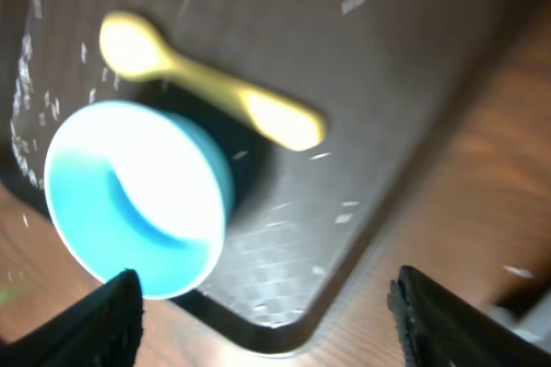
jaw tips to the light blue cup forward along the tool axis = 15 cm
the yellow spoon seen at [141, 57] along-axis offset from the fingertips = 17 cm
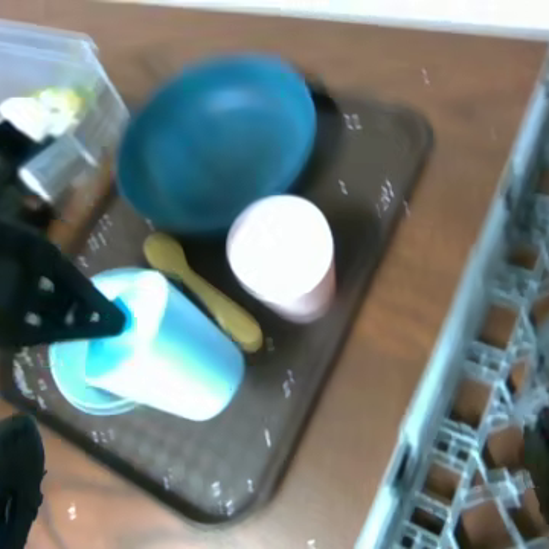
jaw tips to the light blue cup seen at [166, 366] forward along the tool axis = 18 cm
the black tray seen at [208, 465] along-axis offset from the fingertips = 22 cm
